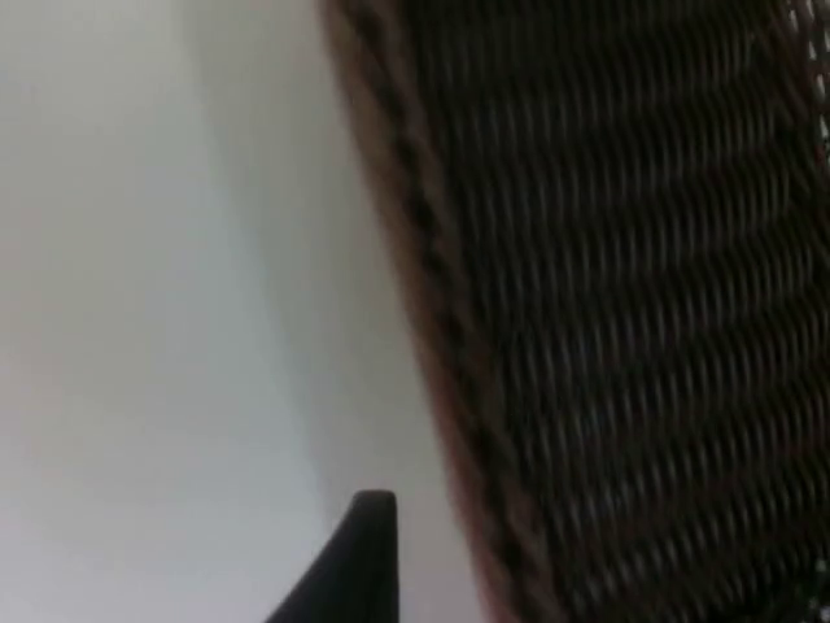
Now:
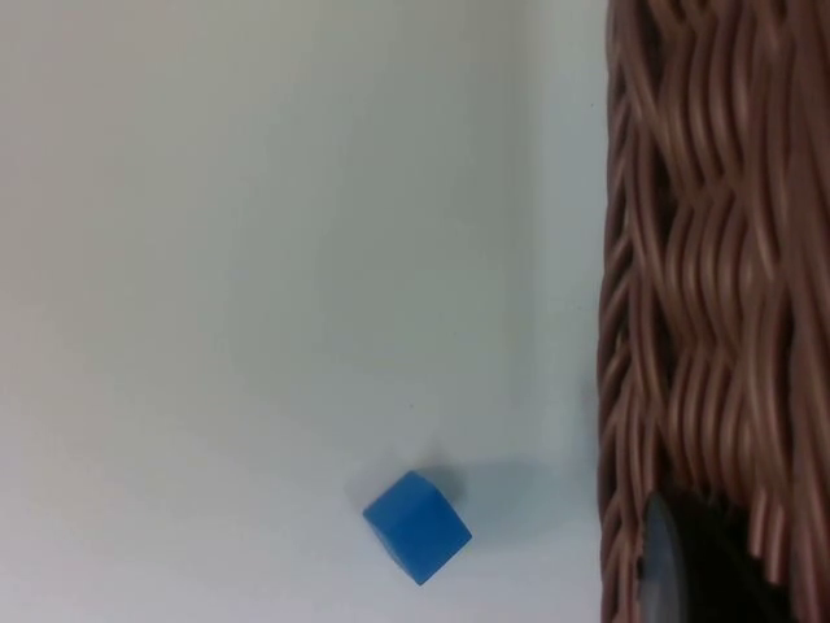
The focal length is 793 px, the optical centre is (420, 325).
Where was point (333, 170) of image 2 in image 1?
out of view
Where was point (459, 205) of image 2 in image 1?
out of view
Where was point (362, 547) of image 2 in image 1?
out of view
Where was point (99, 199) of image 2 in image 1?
out of view
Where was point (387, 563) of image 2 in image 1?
out of view
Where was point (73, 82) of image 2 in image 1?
out of view
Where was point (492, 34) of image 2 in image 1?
[417, 436]
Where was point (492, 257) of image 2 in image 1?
out of view
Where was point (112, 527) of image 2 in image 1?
out of view
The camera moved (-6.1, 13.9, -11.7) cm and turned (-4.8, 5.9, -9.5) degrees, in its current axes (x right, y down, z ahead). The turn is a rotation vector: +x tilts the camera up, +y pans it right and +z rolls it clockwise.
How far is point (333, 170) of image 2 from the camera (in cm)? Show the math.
Same point in image 1: out of view, so can't triangulate
Estimated depth ≈ 33.0 cm
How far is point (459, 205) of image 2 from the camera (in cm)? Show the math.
Same point in image 1: out of view, so can't triangulate
Estimated depth ≈ 35.2 cm
